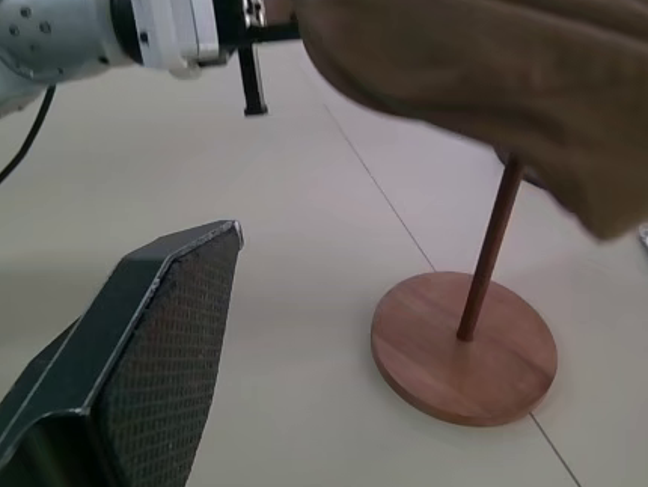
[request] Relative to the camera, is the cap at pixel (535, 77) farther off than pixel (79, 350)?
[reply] Yes.
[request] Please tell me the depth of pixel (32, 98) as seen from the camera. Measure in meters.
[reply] Approximately 0.336m.
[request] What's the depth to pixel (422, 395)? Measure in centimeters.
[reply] Approximately 41.2cm.
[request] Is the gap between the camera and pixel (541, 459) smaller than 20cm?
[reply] No.
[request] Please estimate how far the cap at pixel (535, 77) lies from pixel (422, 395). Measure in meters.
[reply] Approximately 0.238m.
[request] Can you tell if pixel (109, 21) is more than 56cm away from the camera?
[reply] No.
